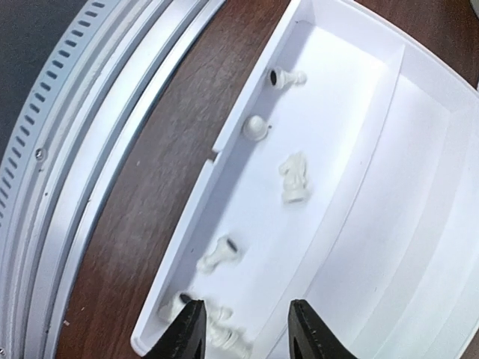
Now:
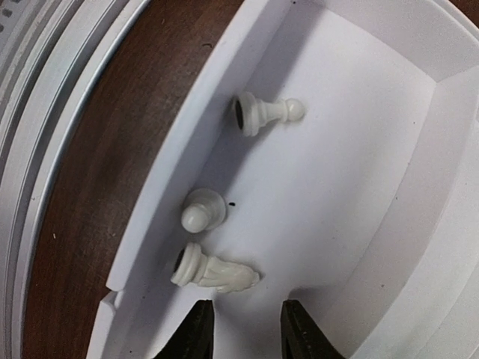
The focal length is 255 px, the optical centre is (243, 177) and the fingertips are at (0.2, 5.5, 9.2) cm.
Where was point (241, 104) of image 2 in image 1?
[275, 71]
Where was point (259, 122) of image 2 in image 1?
[283, 81]
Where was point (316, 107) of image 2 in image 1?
[312, 78]
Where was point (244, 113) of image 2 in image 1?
[277, 75]
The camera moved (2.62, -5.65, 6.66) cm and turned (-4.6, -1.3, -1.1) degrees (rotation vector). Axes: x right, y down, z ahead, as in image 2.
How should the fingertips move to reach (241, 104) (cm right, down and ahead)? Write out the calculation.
Same point in image 1: (275, 71)
Lens distortion: too large to triangulate
Depth ~ 8.2 cm
Right of the camera = (x - centre x) * depth / focal length = (241 - 243) * 8.2 / 255 = -0.1 cm
Down from the camera = (y - centre y) * depth / focal length = (104 - 177) * 8.2 / 255 = -2.3 cm
From the fingertips = (right, down, depth) - fingertips = (-0.1, -2.3, 8.2) - (0.2, 5.5, 9.2) = (-0.3, -7.8, -1.0) cm
If I closed now, would that point be between the fingertips? no
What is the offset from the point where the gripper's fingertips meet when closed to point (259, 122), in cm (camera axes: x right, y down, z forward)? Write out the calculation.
Same point in image 1: (283, 81)
Lens distortion: too large to triangulate
Depth ~ 8.5 cm
Right of the camera = (x - centre x) * depth / focal length = (259 - 243) * 8.5 / 255 = 0.5 cm
Down from the camera = (y - centre y) * depth / focal length = (122 - 177) * 8.5 / 255 = -1.8 cm
From the fingertips = (right, down, depth) - fingertips = (0.5, -1.8, 8.5) - (0.2, 5.5, 9.2) = (0.3, -7.3, -0.7) cm
If I closed now, would that point be between the fingertips? no
